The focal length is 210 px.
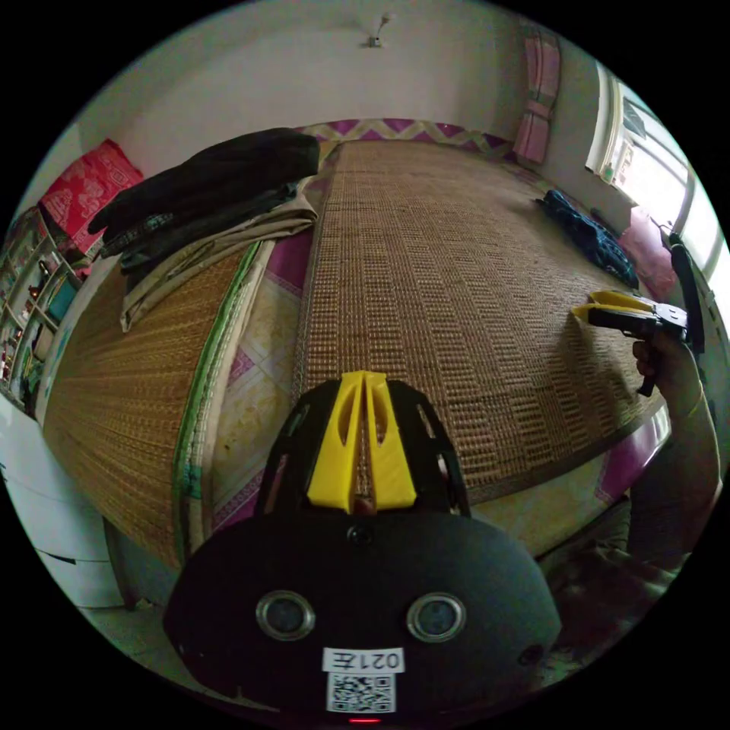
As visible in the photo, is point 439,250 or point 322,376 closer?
point 322,376

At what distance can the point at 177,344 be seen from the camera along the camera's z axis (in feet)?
0.647

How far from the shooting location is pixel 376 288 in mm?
235

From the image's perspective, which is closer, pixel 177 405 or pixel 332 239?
pixel 177 405

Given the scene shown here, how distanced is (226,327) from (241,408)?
0.319 feet

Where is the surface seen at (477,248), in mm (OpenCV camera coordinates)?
(170, -193, 282)

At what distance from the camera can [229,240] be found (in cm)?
25.8

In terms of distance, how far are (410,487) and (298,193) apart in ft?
1.437

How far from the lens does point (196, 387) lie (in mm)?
172

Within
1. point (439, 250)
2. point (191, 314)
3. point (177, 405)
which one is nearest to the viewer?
point (177, 405)

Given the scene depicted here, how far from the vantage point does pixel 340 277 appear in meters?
0.243

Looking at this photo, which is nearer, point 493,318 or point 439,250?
point 493,318

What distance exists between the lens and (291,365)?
207 mm

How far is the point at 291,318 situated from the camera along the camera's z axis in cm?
23.5

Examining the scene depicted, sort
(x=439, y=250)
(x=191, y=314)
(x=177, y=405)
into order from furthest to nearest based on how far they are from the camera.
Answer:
(x=439, y=250), (x=191, y=314), (x=177, y=405)

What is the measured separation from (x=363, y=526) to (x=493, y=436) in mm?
157

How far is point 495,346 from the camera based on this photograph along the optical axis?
0.661 feet

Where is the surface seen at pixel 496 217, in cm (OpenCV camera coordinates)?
(27.9, -33.6, 34.7)

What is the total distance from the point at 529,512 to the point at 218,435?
11.72 inches

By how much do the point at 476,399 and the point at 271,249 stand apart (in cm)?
35.2

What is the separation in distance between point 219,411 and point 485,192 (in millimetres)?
765

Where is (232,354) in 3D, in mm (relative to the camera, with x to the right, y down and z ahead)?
(-150, -18, 209)

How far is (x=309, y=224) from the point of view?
305mm
